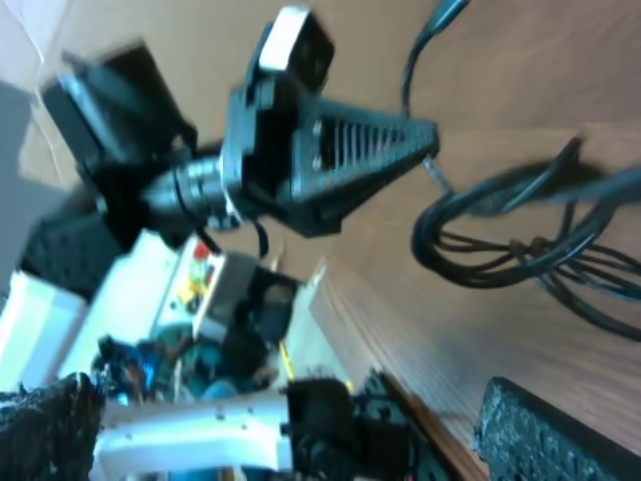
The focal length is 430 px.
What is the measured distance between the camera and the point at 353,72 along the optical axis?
3.154 feet

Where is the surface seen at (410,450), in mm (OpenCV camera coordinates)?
(94, 221, 461)

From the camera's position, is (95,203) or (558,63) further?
(558,63)

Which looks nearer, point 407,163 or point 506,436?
point 506,436

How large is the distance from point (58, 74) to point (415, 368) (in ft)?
2.747

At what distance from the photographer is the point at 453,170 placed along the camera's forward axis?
0.656 metres

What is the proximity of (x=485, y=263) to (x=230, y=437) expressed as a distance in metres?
0.336

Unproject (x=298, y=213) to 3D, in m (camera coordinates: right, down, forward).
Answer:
(-0.013, -0.015, 0.244)

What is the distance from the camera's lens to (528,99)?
551 mm

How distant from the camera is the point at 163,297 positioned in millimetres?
4069

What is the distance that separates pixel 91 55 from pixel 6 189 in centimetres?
292.7

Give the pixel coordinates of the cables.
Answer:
(542,247)

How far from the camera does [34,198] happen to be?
3.120m

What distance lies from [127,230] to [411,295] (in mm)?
445

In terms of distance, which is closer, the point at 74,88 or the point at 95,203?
the point at 74,88

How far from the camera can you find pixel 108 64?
0.785 ft

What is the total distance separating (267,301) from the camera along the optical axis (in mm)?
4036

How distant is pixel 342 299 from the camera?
0.859 m
